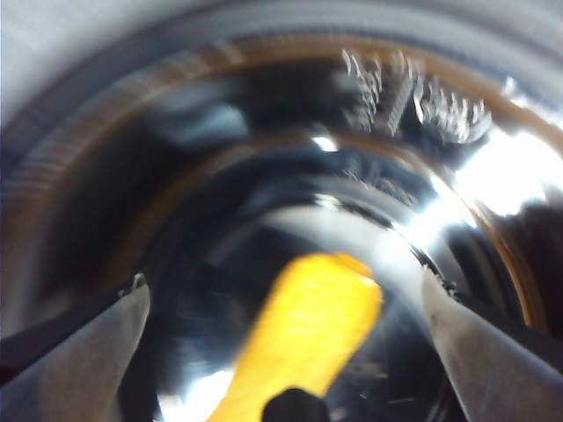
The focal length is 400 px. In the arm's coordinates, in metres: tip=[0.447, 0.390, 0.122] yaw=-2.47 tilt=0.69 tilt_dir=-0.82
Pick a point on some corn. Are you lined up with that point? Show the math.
Corn: at (309, 333)
Going straight down, the gripper lands at: (291, 292)
Error right in the image ≈ 0.007 m
Error up in the image ≈ -0.015 m
Image right, in the arm's axes = (cos(yaw), sin(yaw)) = (cos(-2.47), sin(-2.47)) = (-0.783, -0.622)
Image up, in the arm's axes = (-sin(yaw), cos(yaw)) = (0.622, -0.783)
Move = error right * image right + error up * image up = 0.007 * (-0.783, -0.622) + (-0.015) * (0.622, -0.783) = (-0.015, 0.007) m
Goal = tip + move = (0.447, 0.390) + (-0.015, 0.007) = (0.432, 0.397) m
Length of the move = sqrt((-0.015)^2 + 0.007^2) = 0.017 m
Lined up (within 0.02 m)? 0.017 < 0.02, so yes
